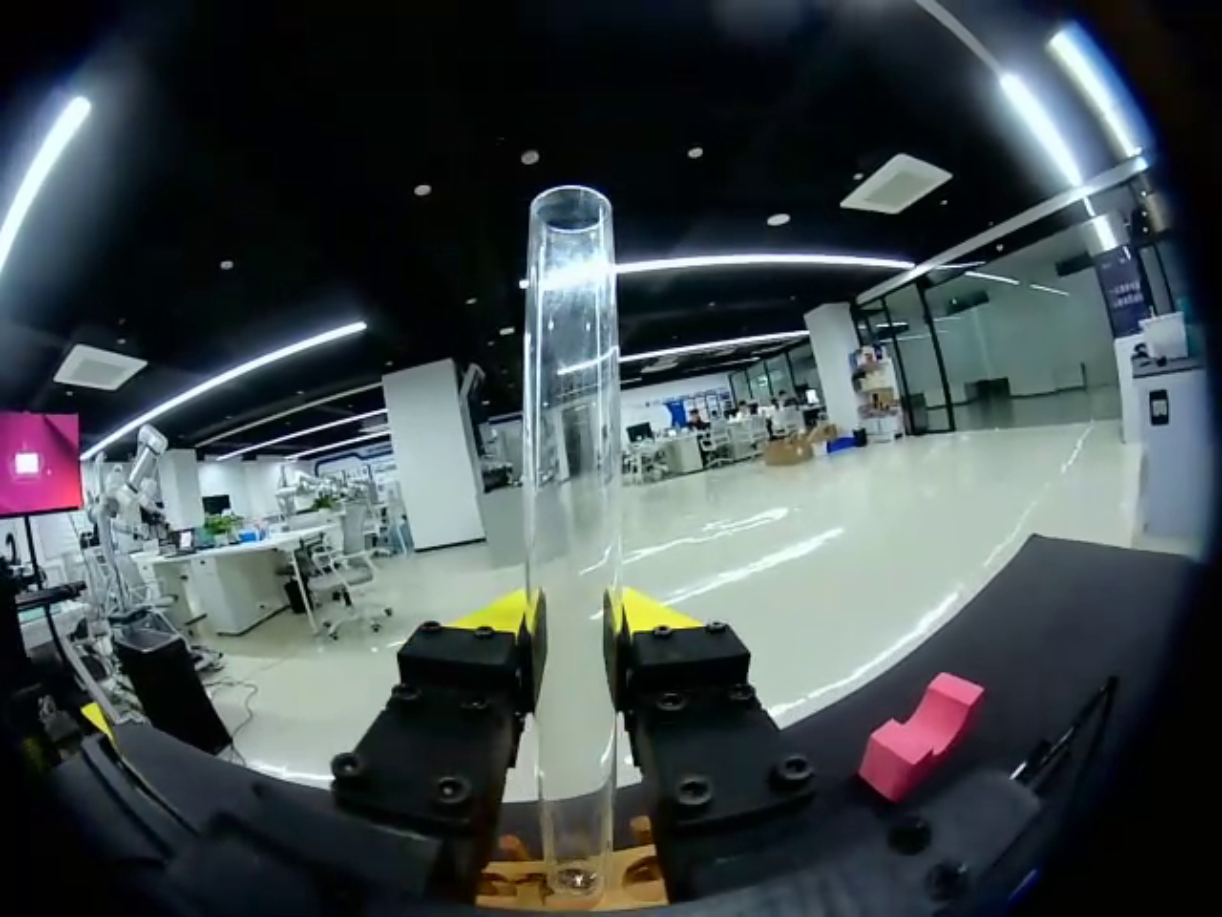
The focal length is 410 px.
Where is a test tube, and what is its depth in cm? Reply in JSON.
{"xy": [569, 430], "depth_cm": 9.2}
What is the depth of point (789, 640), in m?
1.483
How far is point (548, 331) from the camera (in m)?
0.094
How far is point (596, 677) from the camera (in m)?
0.083
